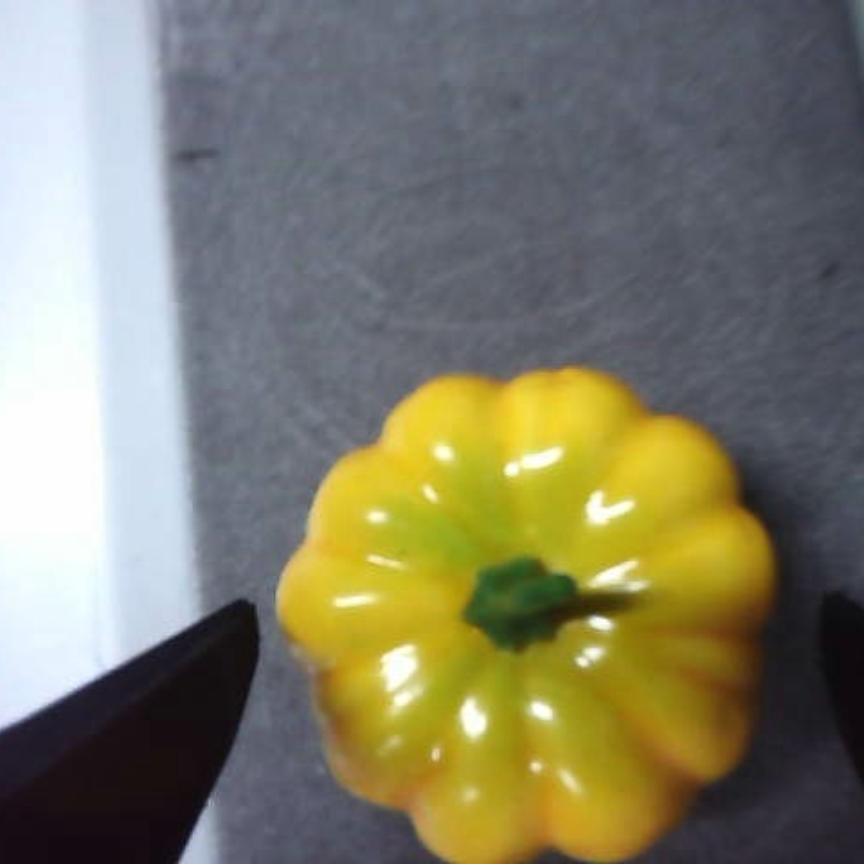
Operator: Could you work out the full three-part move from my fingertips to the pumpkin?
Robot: 0.3 centimeters to the left, 1.1 centimeters up, 1.2 centimeters back
